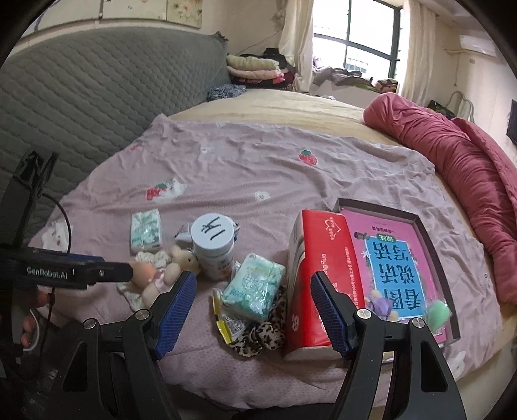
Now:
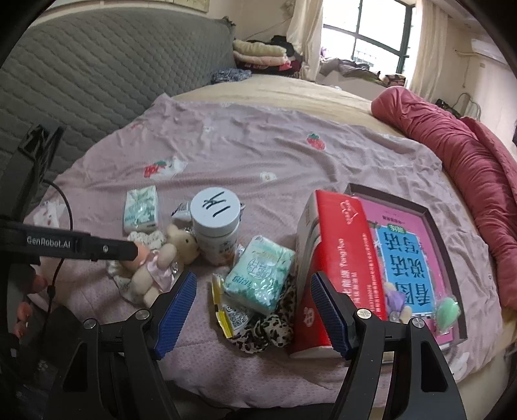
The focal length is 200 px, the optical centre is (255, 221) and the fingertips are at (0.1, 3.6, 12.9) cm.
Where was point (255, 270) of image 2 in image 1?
[248, 284]
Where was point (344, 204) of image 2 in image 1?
[328, 221]
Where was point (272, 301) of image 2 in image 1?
[264, 310]
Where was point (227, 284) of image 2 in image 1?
[225, 296]
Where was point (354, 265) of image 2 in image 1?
[336, 276]
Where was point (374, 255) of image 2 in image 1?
[355, 267]
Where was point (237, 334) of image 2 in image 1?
[235, 340]
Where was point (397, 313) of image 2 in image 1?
[384, 318]
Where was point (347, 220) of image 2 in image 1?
[330, 236]
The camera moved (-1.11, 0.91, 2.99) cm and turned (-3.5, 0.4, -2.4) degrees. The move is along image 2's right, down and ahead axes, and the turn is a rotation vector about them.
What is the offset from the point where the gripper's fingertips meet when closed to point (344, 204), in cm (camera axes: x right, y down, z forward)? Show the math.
In image 1: (328, 221)
Lens distortion: too large to triangulate
Depth ≈ 22.0 cm
Right of the camera ≈ 10.5 cm
Down from the camera ≈ -2.0 cm
From the fingertips = (right, down, depth) − fingertips = (10.5, -2.0, 22.0) − (0.1, 3.6, 12.9) = (10.4, -5.6, 9.1) cm
Between the fingers? no
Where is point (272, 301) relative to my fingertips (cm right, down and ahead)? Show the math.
In image 1: (264, 310)
Lens distortion: small
Without the rotation = (264, 310) rotated by (3.5, -0.4, 2.4) degrees = (259, 296)
Disparity in x = 259 − 272 = -13 px
Pixels from centre = 259 − 255 = 4 px
Depth = (focal length × move right − pixels from centre × move ahead) / disparity = (200 × (-1.11) − 4 × 2.99) / (-13) = (-222 − 11.96) / (-13) = -233.96 / (-13) = 18.0 cm
Right of the camera ≈ 1.6 cm
Down from the camera ≈ 7.7 cm
From the fingertips = (right, down, depth) − fingertips = (1.6, 7.7, 18.0) − (0.1, 3.6, 12.9) = (1.5, 4.1, 5.1) cm
Between the fingers? no
